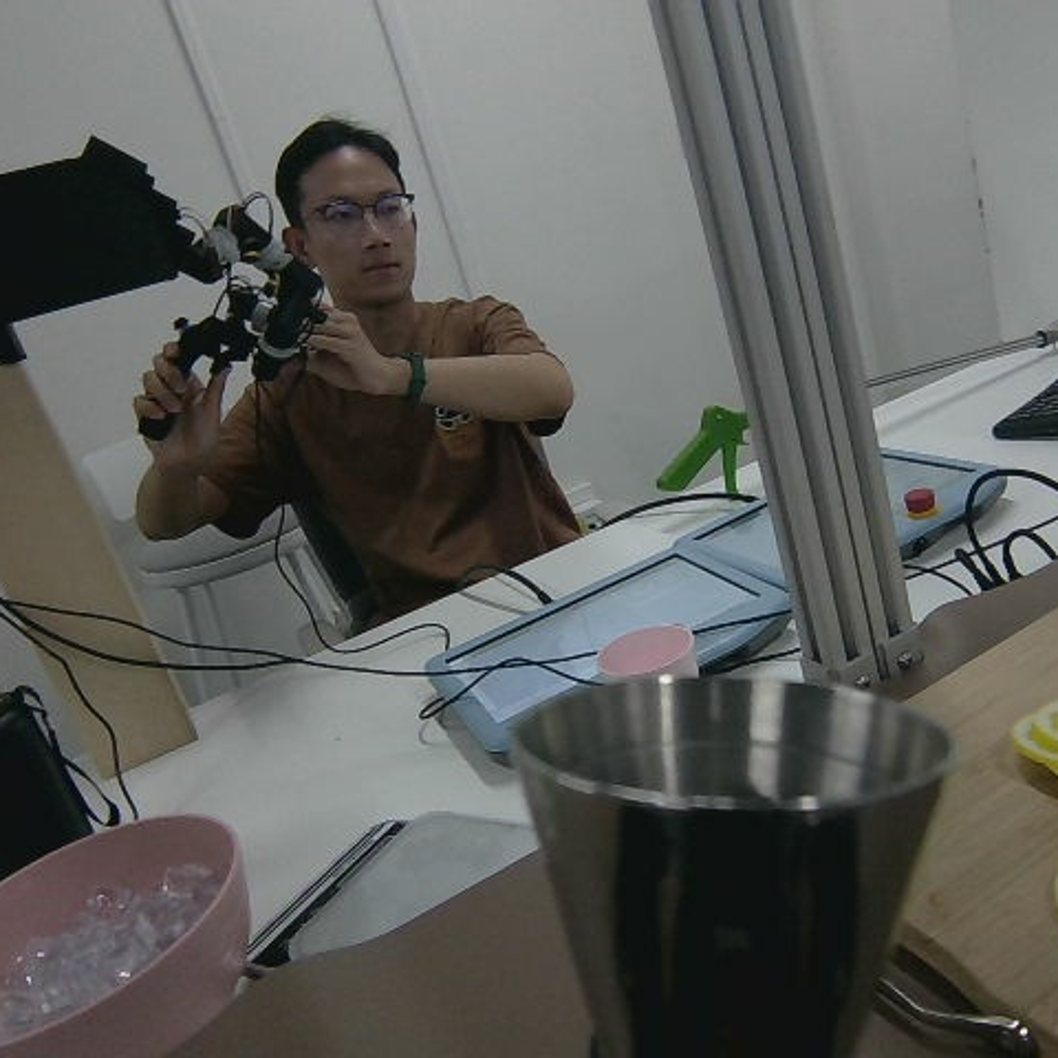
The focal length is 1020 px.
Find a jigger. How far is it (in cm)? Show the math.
Location: (730, 825)
Opposite edges: (547, 867), (911, 867)
Apparent size = 911 - 547 = 364 px
Real size: about 3.3 cm
Distance from the camera = focal length * real size / apparent size = 1020 * 3.3 / 364 = 9.2 cm
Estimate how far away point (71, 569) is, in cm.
94.4
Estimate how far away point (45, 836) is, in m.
0.71
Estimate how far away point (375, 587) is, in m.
1.64
